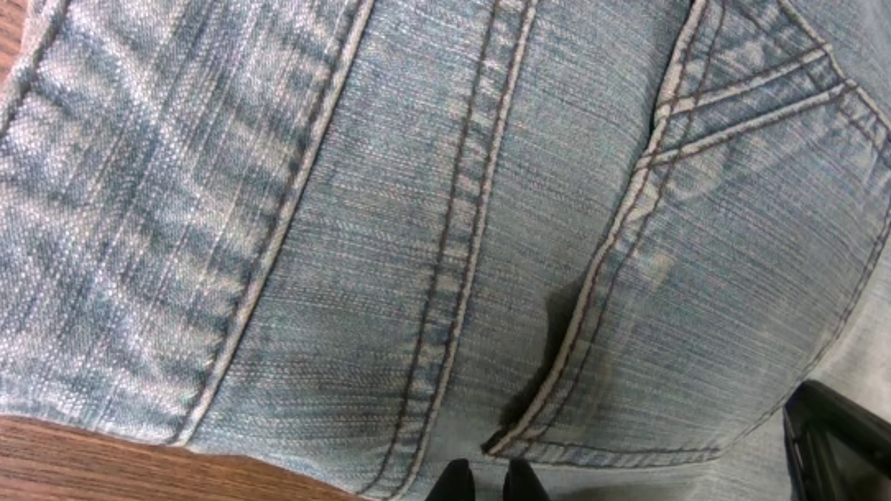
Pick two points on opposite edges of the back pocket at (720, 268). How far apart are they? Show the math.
Real size ≈ 12.7 cm
Edge pixels: (628, 467), (825, 46)
Apparent size = √((825 − 628)² + (467 − 46)²) = 465 px
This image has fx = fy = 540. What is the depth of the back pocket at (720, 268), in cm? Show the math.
Depth = focal length × real size ÷ apparent size = 540 × 12.7 ÷ 465 = 14.7 cm
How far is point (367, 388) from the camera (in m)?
0.111
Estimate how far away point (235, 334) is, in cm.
9.3
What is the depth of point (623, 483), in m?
0.161
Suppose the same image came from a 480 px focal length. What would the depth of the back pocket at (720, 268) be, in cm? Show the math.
Depth = focal length × real size ÷ apparent size = 480 × 12.7 ÷ 465 = 13.1 cm
